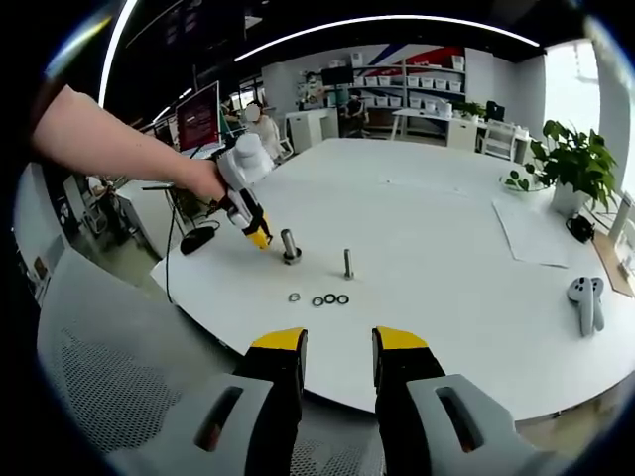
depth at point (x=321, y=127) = 379 centimeters
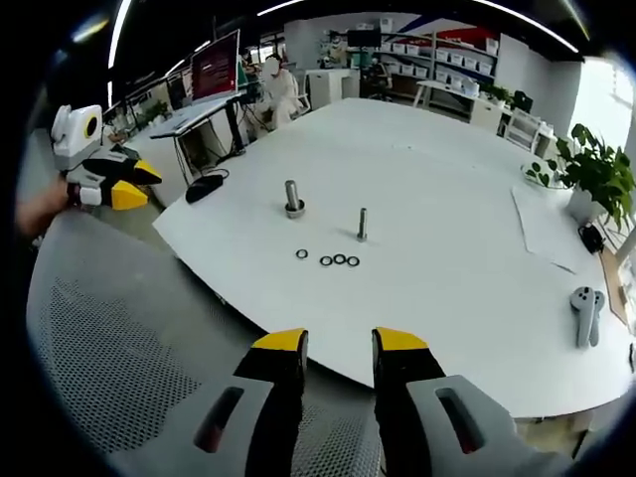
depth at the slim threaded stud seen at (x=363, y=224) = 31 centimeters
